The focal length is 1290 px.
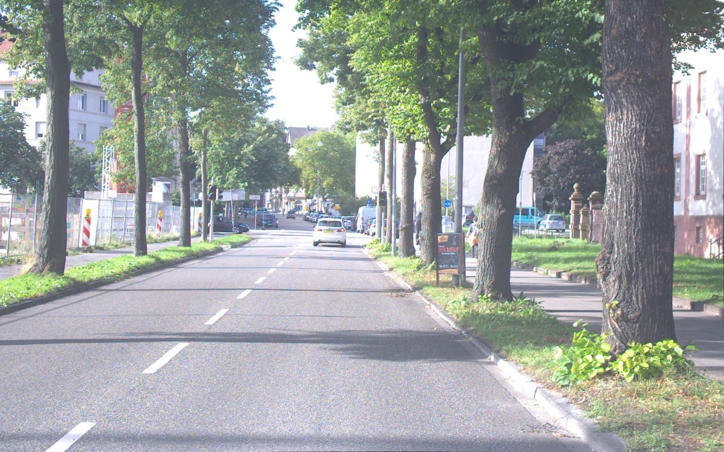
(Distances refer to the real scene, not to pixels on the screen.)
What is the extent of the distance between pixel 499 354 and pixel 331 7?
16.7 metres

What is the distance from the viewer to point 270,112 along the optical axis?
53.9 metres

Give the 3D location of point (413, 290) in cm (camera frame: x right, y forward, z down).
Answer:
(124, 2977, 157)

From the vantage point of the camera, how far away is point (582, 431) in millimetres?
9366

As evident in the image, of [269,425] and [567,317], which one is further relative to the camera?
[567,317]

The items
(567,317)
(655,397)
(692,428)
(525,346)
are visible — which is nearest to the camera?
(692,428)

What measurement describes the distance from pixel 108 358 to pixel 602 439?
6917mm

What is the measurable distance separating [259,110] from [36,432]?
45377mm

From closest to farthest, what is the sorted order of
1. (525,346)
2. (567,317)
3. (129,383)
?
1. (129,383)
2. (525,346)
3. (567,317)

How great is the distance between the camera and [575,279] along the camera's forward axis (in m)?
32.7

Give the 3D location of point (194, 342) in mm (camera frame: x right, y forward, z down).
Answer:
(-2043, 15980, 1492)

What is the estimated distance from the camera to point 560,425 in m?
9.88

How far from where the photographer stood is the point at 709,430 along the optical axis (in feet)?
29.1

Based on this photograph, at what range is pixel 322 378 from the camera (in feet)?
41.0

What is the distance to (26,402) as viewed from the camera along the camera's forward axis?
34.9 ft

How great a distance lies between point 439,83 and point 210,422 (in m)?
23.3

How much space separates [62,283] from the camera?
85.9 ft

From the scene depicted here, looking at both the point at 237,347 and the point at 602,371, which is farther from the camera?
the point at 237,347

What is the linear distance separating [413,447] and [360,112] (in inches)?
2290

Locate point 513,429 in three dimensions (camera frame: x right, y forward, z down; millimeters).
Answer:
(1173, 9884, 1585)

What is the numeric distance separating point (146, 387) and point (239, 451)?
327cm

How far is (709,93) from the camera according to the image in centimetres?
5251

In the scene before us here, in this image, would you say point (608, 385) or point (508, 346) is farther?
point (508, 346)
